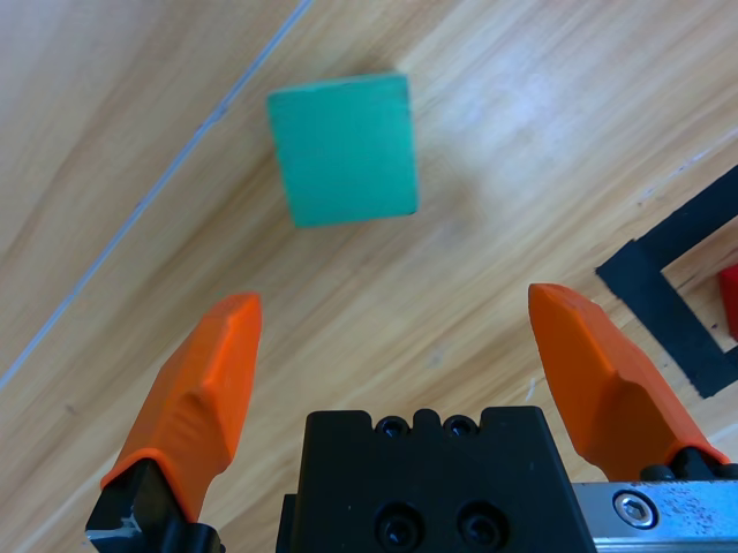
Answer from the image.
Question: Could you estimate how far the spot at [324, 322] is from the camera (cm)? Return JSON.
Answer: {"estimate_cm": 20.6}

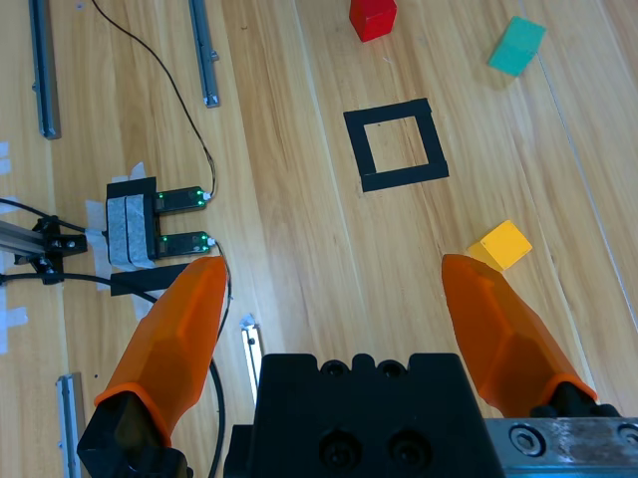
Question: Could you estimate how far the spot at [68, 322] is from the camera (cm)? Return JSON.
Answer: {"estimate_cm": 41.3}

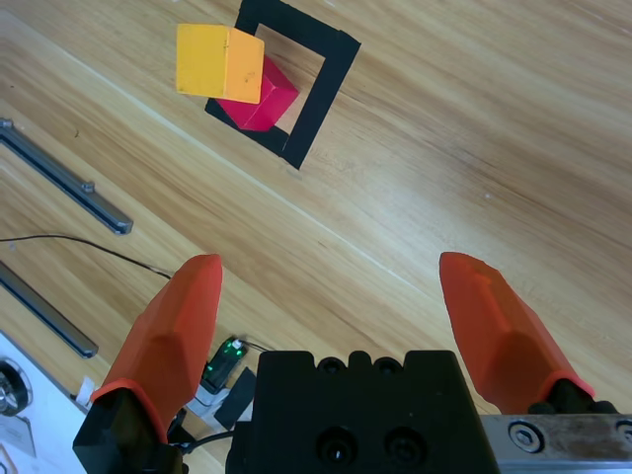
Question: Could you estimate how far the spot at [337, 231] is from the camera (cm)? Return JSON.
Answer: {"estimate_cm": 31.2}

